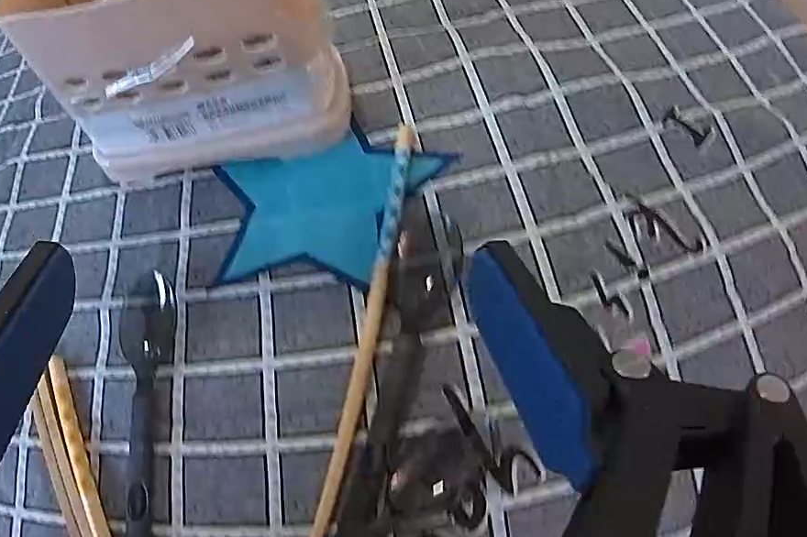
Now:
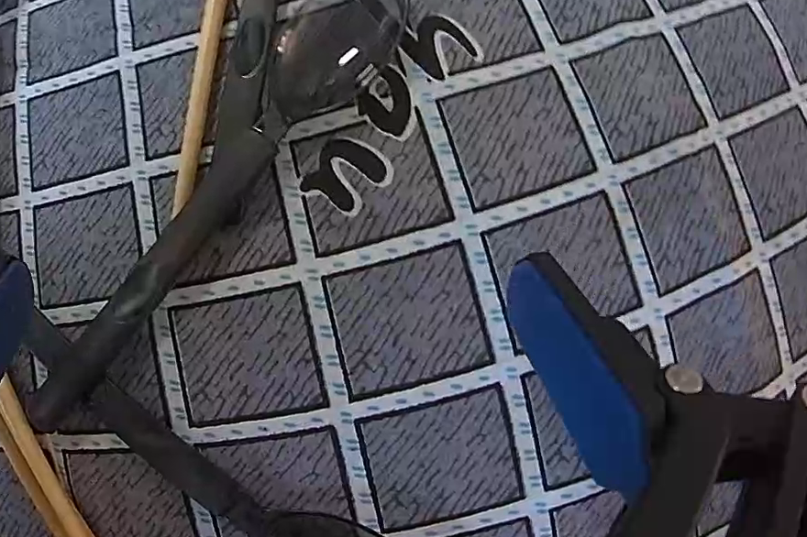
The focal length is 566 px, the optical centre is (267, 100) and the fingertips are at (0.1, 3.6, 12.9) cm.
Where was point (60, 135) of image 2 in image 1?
[210, 490]
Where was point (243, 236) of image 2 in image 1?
out of view
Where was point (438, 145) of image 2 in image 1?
out of view
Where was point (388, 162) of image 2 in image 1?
out of view
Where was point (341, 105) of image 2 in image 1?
[434, 511]
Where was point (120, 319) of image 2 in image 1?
out of view
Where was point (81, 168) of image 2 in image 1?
[227, 518]
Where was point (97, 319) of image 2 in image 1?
out of view
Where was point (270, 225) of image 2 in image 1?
out of view
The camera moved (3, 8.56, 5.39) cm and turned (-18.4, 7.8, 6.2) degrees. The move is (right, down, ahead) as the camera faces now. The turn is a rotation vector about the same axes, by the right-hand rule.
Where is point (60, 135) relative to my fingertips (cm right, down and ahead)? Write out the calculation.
Match in image 1: (210, 490)
Lens distortion: too large to triangulate
Estimated depth ≈ 17.7 cm
Right of the camera ≈ -6.8 cm
Down from the camera ≈ 1.1 cm
From the fingertips = (right, down, depth) - fingertips = (-6.8, 1.1, 17.7) - (0.1, 3.6, 12.9) = (-6.9, -2.5, 4.8) cm
Between the fingers? no
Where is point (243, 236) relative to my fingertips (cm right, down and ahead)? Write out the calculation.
Match in image 1: out of view, so can't triangulate
Estimated depth ≈ 15.0 cm
Right of the camera = (x - centre x) · depth / focal length = (243 - 267) · 15.0 / 566 = -0.6 cm
Down from the camera = (y - centre y) · depth / focal length = (236 - 100) · 15.0 / 566 = 3.6 cm
From the fingertips = (right, down, depth) - fingertips = (-0.6, 3.6, 15.0) - (0.1, 3.6, 12.9) = (-0.7, 0.0, 2.1) cm
Between the fingers? no
